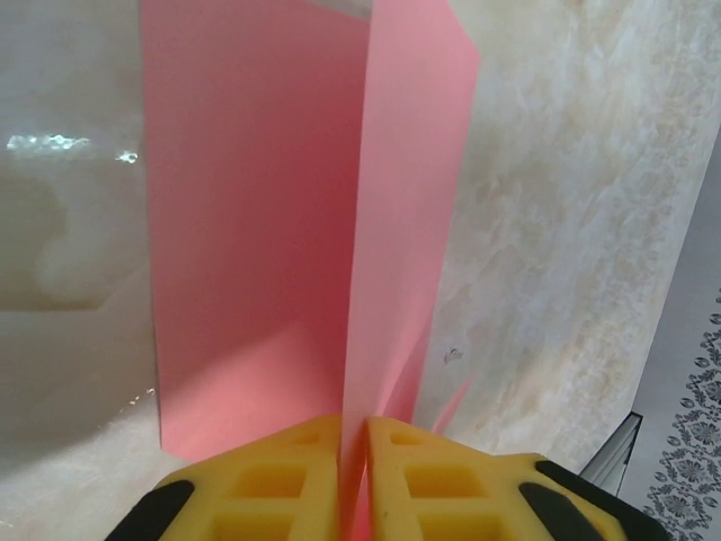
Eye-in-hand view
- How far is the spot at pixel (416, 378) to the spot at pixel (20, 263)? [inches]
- 5.2 in.
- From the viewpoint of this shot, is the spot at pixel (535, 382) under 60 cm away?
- Yes.
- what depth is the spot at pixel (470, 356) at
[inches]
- 7.7 in.
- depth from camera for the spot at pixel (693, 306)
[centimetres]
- 55.2 cm.
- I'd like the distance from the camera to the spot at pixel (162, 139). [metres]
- 0.081 m.
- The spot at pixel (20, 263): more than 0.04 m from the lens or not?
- Yes.
